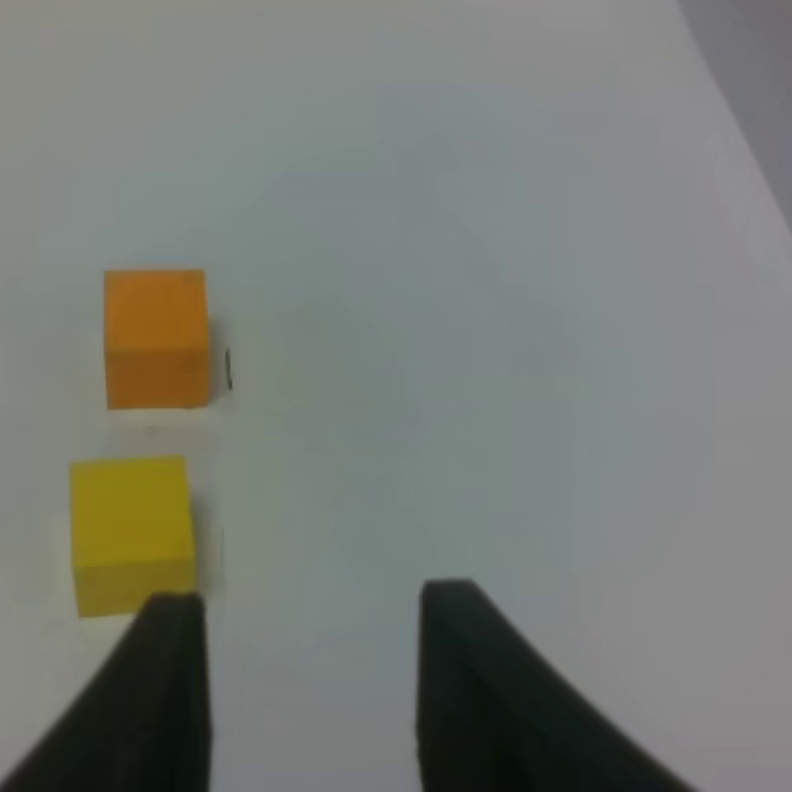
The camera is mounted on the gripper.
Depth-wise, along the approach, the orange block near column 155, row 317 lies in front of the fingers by 27.8 centimetres.
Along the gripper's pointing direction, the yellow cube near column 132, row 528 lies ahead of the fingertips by 20.4 centimetres.
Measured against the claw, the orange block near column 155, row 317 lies left.
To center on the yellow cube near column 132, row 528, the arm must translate left.
